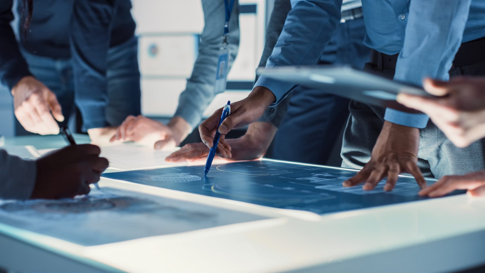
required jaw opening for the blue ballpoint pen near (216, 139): 1.1 cm
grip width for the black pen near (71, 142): 1.2 cm
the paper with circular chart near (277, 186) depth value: 109.8 cm
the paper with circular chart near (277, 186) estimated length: 57.9 cm
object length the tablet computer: 22.7 cm
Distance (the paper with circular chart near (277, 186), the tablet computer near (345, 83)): 27.2 cm
